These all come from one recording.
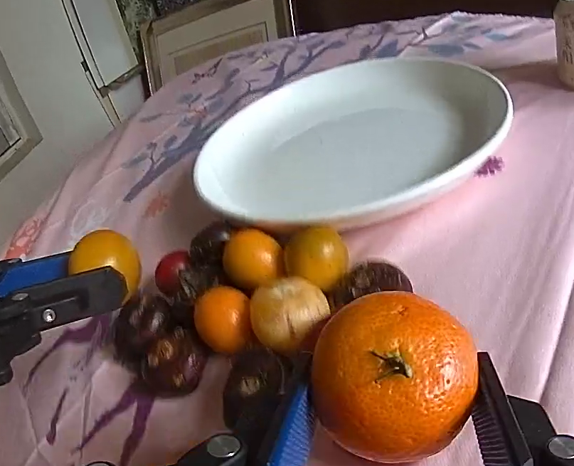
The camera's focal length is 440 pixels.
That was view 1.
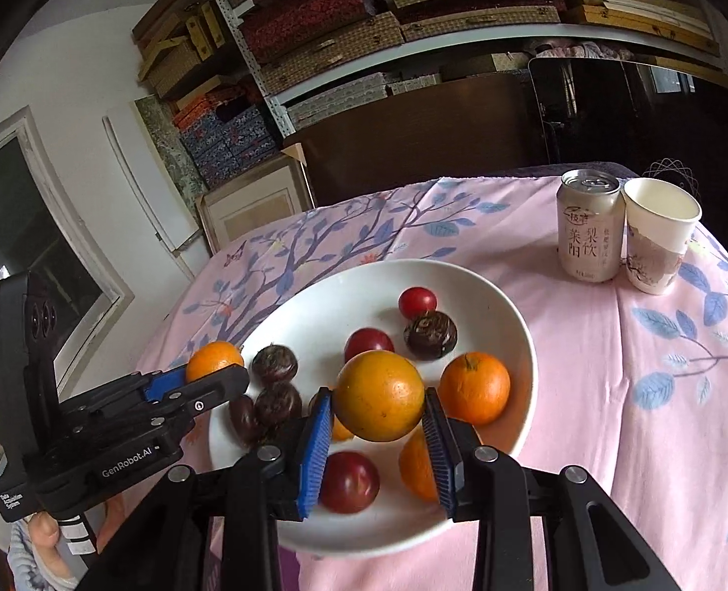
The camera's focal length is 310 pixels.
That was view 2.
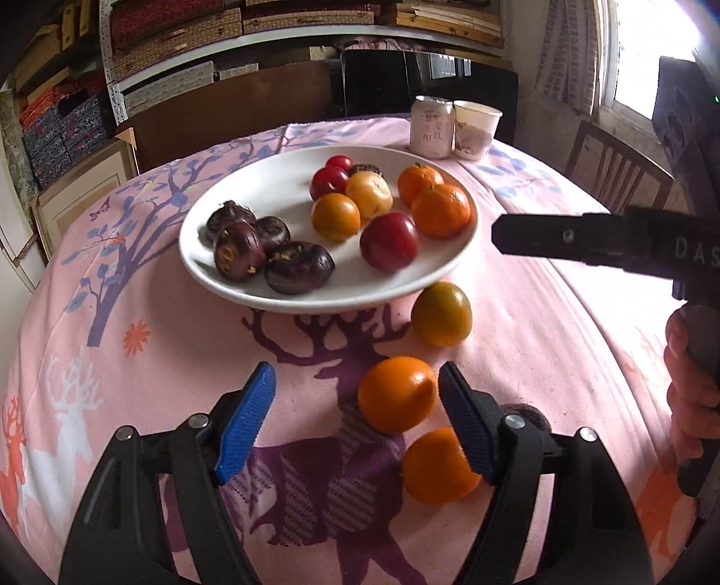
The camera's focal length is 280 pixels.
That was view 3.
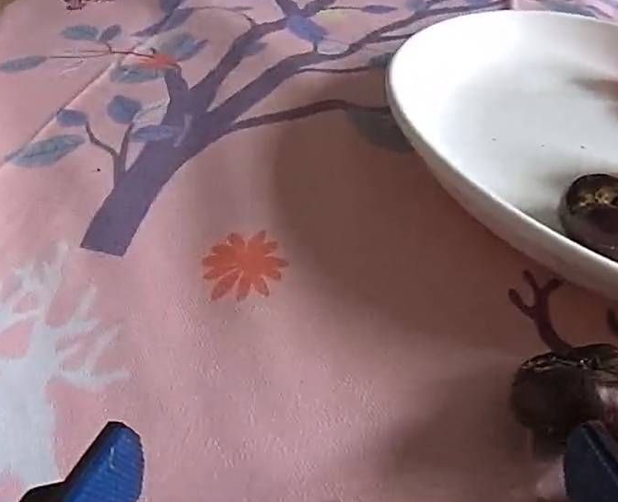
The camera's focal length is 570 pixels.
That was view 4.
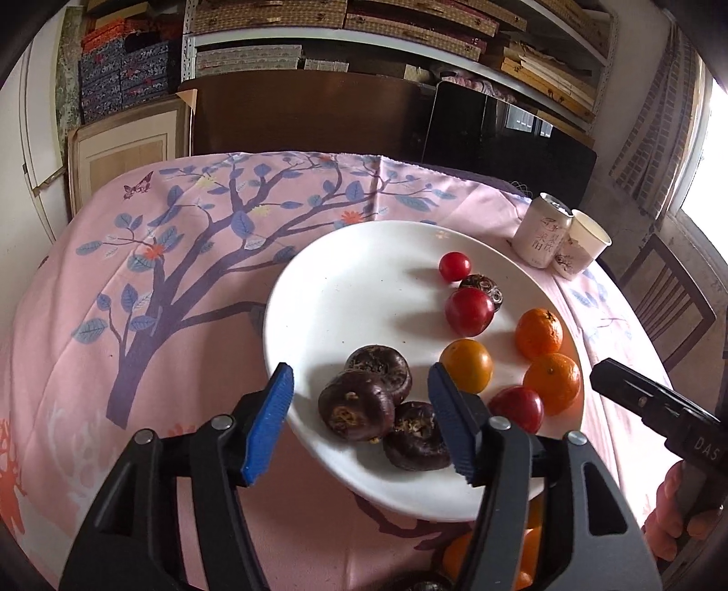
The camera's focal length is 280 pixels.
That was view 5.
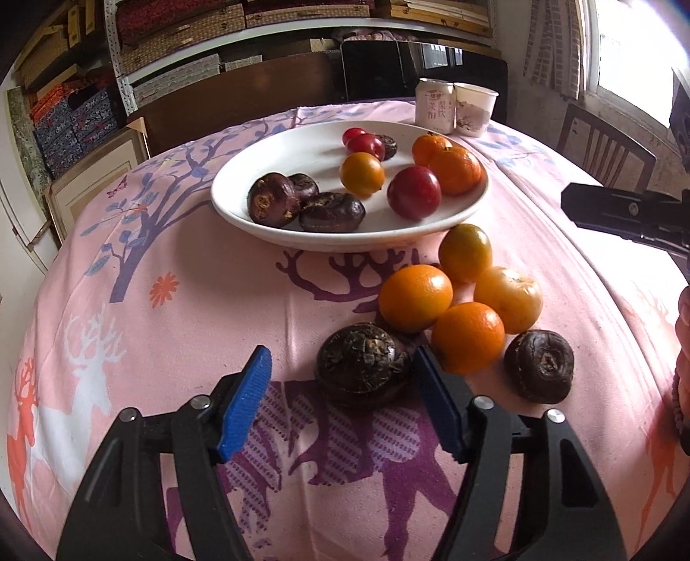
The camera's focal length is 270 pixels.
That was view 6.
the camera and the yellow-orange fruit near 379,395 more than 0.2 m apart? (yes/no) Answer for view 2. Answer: no
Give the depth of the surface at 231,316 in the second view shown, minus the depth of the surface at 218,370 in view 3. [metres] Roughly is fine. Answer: 0.26 m
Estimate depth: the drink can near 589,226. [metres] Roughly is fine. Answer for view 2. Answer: 0.19 m
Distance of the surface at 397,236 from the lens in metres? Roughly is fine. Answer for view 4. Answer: 0.22 m
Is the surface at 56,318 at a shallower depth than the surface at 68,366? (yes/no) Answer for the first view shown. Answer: yes
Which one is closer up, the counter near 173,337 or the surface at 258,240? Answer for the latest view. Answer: the counter near 173,337
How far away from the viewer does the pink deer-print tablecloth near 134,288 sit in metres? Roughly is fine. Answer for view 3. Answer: 0.20 m
